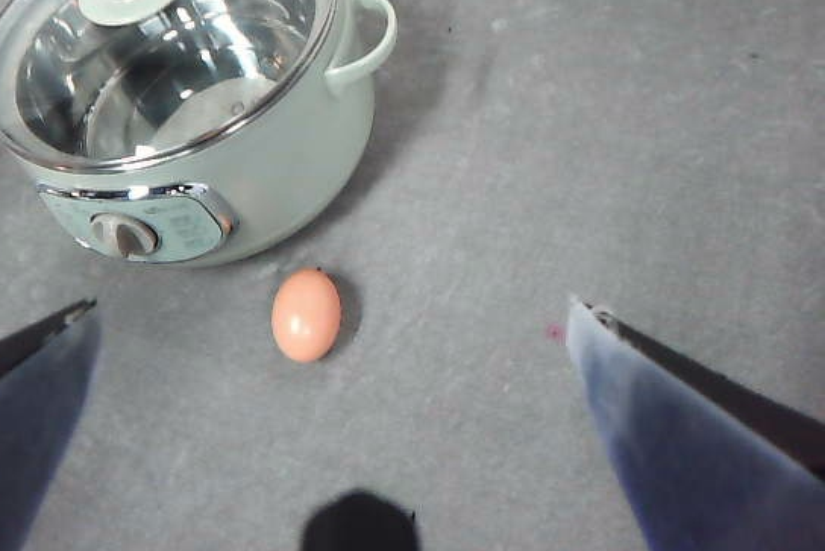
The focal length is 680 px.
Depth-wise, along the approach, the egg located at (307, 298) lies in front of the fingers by two hundred forty-seven millimetres.
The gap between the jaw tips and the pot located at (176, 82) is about four hundred thirty-eight millimetres.
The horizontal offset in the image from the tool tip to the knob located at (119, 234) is one hundred thirty-four millimetres left.
